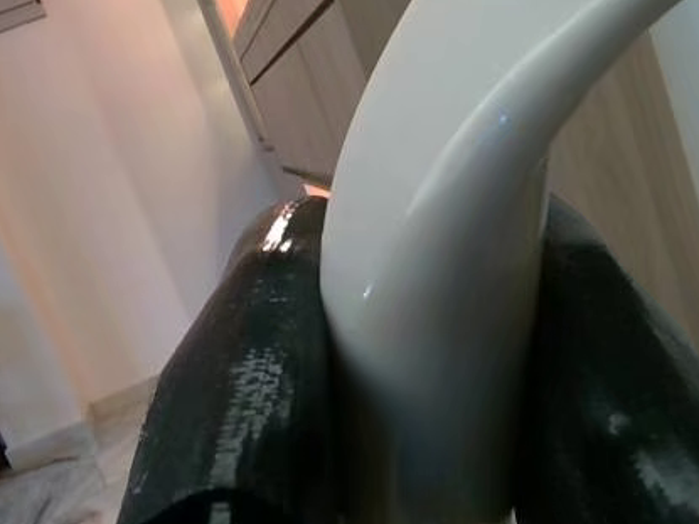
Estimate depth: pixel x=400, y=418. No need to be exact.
The camera is separated from pixel x=400, y=418 by 7 centimeters.
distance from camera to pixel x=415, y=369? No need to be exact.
Looking through the camera, pixel x=415, y=369 is about 6 centimeters away.
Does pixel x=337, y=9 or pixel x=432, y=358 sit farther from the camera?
Of the two, pixel x=337, y=9 and pixel x=432, y=358, the farther is pixel x=337, y=9.
